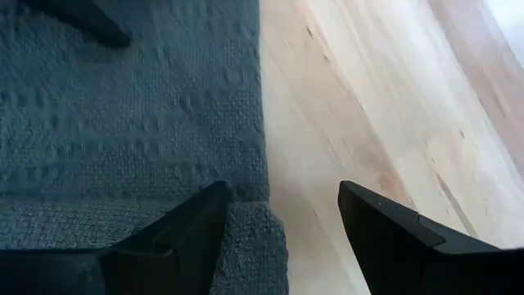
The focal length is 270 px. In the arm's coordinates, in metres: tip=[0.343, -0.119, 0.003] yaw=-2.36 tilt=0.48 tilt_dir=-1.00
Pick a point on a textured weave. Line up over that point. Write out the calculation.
Textured weave: at (132, 121)
Spot straight below the gripper: (283, 192)
Offset right in the image ≈ -0.070 m
Offset up in the image ≈ 0.033 m
Image right, in the arm's axes = (cos(yaw), sin(yaw)) = (cos(-2.36), sin(-2.36)) = (-0.710, -0.704)
Image up, in the arm's axes = (-sin(yaw), cos(yaw)) = (0.704, -0.710)
Move = offset right × image right + offset up × image up = -0.070 × (-0.710, -0.704) + 0.033 × (0.704, -0.710) = (0.073, 0.026) m
Goal = tip + move = (0.343, -0.119) + (0.073, 0.026) = (0.416, -0.093) m
Length of the move = √(0.073² + 0.026²) = 0.077 m
Lined up before the move (within 0.02 m)? 0.077 ≥ 0.02, so no
